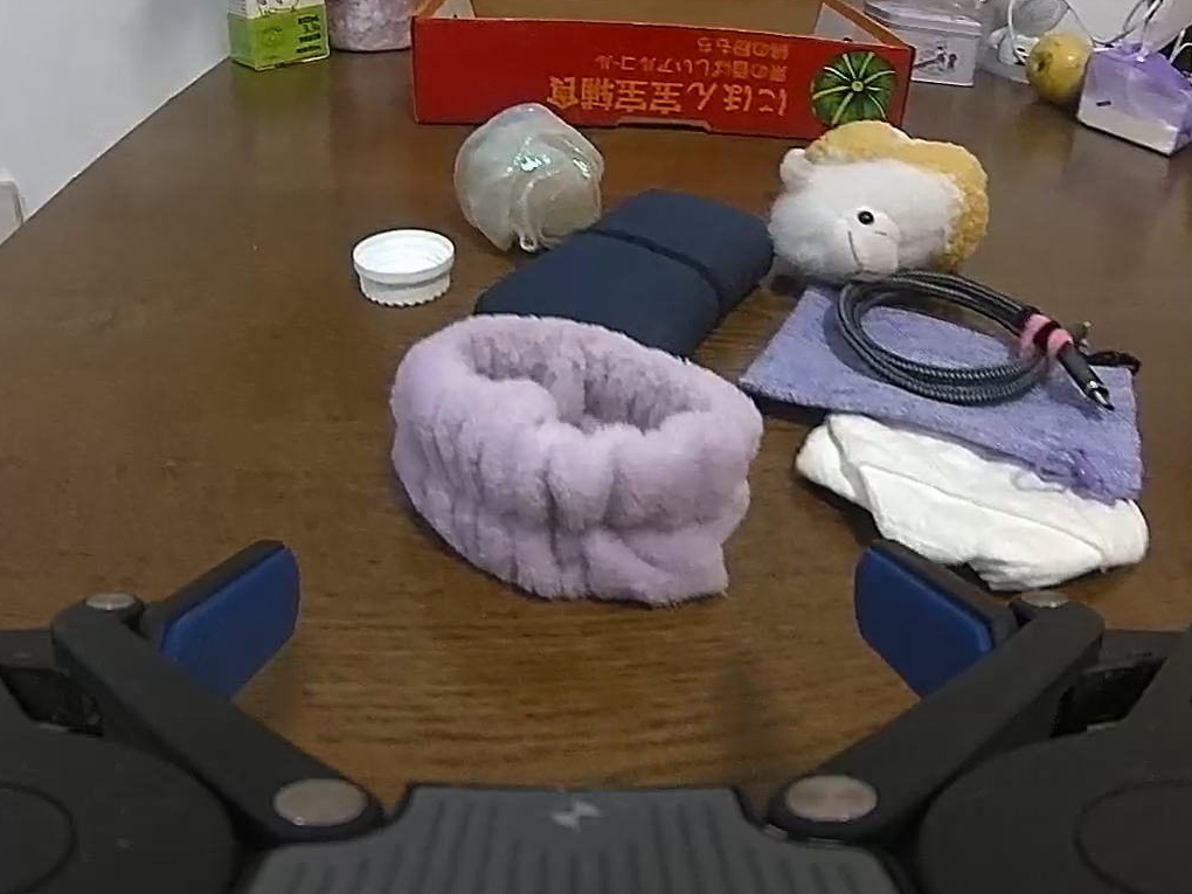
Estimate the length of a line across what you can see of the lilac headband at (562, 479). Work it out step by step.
True size ≈ 7.3 cm
Edges: (539, 596), (593, 327)
Apparent size = √((593 - 539)² + (596 - 327)²) = 274 px
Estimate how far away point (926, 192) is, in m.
0.355
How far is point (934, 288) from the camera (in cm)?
35.3
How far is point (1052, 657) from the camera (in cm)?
7.8
